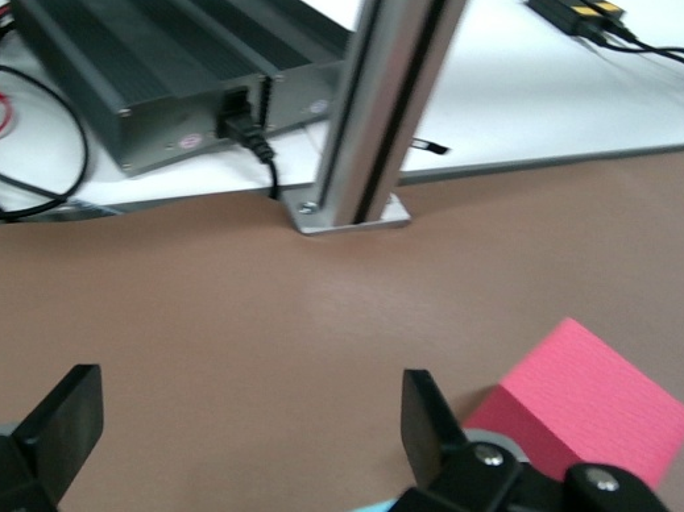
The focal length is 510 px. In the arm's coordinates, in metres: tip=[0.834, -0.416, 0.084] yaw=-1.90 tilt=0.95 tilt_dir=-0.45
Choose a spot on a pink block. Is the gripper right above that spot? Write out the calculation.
Pink block: at (575, 403)
Spot straight below the gripper: (231, 490)
Gap right in the picture ~ 0.134 m
Gap up in the picture ~ 0.017 m
Picture right, in the arm's axes = (cos(yaw), sin(yaw)) = (cos(-1.90), sin(-1.90)) = (-0.323, -0.946)
Picture up, in the arm's axes = (-sin(yaw), cos(yaw)) = (0.946, -0.323)
Move = gap right * picture right + gap up * picture up = 0.134 * (-0.323, -0.946) + 0.017 * (0.946, -0.323) = (-0.027, -0.132) m
Target = tip + move = (0.834, -0.416) + (-0.027, -0.132) = (0.807, -0.548) m
Distance to move = sqrt((-0.027)**2 + (-0.132)**2) = 0.135 m
Lined up (within 0.02 m)? 0.135 >= 0.02, so no
